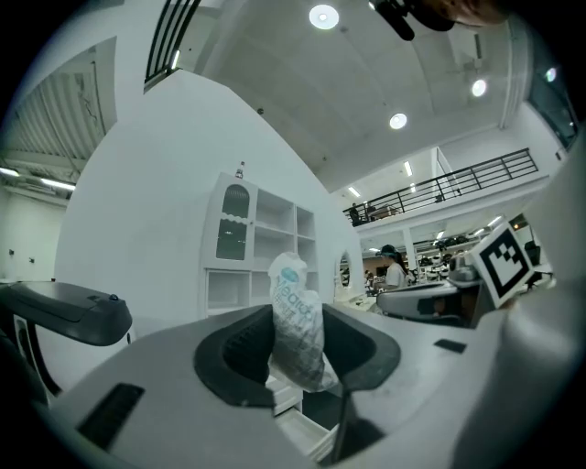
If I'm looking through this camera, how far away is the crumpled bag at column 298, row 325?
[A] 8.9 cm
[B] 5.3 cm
A
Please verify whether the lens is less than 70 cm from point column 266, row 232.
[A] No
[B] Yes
A
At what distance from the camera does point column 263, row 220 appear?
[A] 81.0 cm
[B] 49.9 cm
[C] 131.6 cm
C
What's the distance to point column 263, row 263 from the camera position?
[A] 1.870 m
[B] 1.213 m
B
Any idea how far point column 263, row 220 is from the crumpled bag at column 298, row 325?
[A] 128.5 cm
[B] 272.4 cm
A
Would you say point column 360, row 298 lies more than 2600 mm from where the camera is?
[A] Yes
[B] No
B
